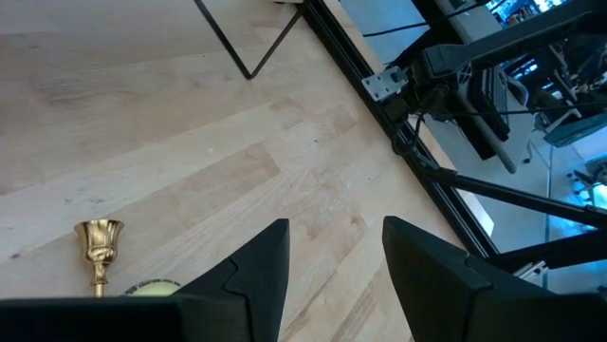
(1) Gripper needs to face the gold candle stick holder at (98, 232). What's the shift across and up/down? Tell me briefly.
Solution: Shift 0.167 meters left and 0.064 meters down.
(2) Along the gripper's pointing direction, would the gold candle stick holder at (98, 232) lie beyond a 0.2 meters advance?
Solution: No.
